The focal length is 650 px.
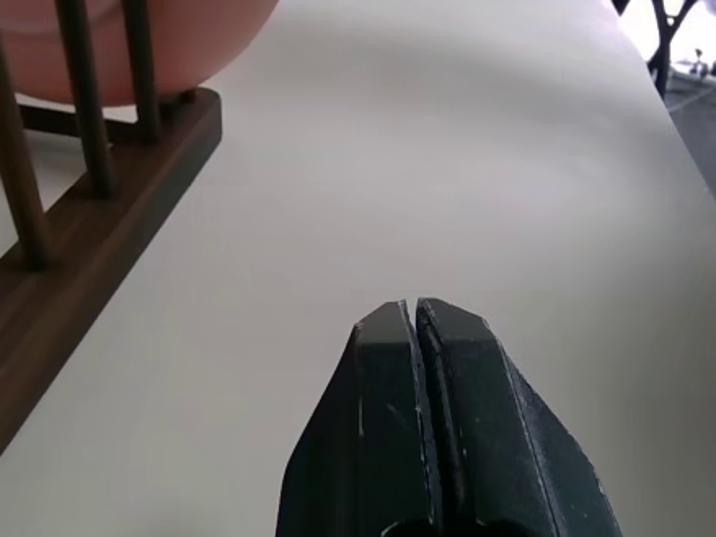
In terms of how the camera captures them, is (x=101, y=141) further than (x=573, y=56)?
No

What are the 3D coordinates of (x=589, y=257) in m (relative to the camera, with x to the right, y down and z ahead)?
(0.086, -0.004, 0.238)

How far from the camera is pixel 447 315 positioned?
8.9cm

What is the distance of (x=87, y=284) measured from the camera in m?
0.18

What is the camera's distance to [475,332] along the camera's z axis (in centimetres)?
8.3

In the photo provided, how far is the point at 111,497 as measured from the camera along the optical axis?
0.14 m

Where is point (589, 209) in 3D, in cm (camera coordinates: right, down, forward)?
(9.5, -2.4, 26.4)

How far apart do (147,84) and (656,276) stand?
19.6 centimetres

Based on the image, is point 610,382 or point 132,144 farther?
point 132,144

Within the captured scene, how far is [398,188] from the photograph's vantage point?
0.855 ft

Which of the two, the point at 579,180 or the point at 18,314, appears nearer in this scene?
the point at 18,314

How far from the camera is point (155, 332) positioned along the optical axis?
187 millimetres

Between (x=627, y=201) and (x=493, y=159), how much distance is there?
0.196 ft

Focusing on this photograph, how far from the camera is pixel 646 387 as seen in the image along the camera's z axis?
0.19 m

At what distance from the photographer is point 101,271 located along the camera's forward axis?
0.616 ft

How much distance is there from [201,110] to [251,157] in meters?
0.03

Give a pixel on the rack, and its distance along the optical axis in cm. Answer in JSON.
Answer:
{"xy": [26, 281], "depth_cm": 17.3}

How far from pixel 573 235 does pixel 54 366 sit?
0.18m
